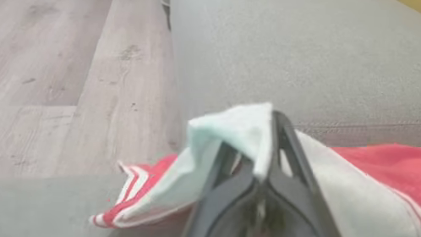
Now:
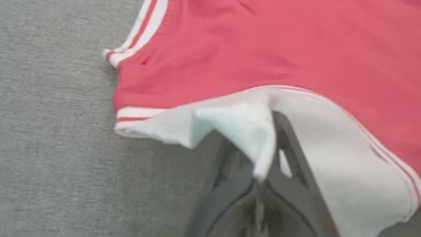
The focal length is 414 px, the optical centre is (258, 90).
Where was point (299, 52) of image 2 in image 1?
out of view
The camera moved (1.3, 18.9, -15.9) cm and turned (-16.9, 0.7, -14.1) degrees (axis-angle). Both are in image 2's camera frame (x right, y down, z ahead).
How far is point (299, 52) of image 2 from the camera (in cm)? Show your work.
Match in image 1: out of view, so can't triangulate
Estimated depth ~ 28.4 cm
